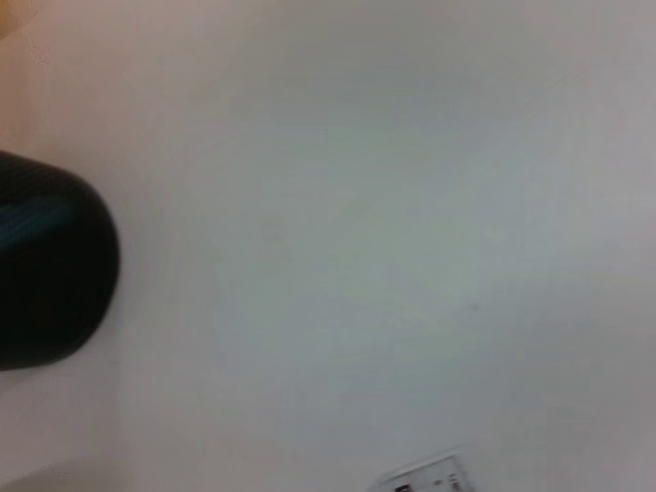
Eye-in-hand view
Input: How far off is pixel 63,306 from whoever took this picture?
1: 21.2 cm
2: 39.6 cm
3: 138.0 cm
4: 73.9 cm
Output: 1: 21.2 cm
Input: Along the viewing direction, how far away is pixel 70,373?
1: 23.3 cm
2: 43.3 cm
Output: 1: 23.3 cm
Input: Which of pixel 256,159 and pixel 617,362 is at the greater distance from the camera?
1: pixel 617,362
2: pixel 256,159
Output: 2: pixel 256,159
